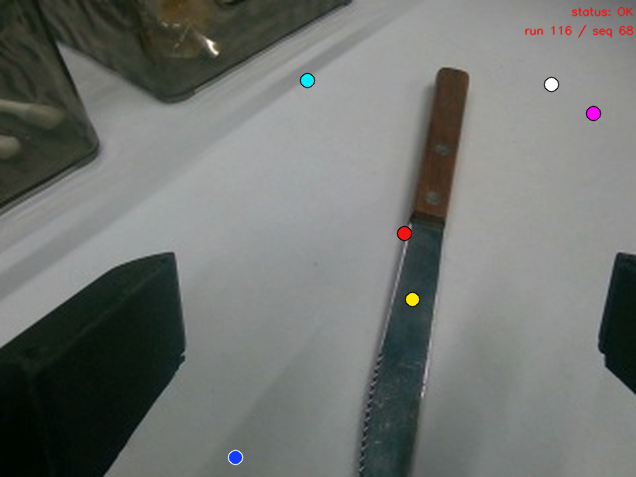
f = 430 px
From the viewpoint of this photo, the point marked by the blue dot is 0.116 meters away.
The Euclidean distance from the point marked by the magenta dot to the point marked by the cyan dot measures 0.147 meters.
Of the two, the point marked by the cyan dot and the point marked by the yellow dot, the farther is the point marked by the cyan dot.
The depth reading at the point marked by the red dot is 0.161 meters.
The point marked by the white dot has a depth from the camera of 0.225 meters.
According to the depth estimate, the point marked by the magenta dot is 0.210 meters from the camera.
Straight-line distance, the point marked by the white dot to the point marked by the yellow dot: 0.164 meters.
